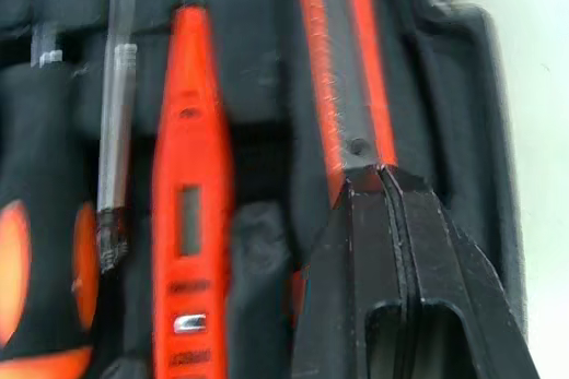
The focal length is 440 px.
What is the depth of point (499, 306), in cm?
6.1
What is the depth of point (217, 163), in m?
0.10
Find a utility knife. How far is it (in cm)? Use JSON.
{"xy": [334, 38], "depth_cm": 11.3}
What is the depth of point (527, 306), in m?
0.12
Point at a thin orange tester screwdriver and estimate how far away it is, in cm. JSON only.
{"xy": [187, 169], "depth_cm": 10.4}
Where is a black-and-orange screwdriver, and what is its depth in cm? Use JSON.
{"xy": [30, 256], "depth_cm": 9.7}
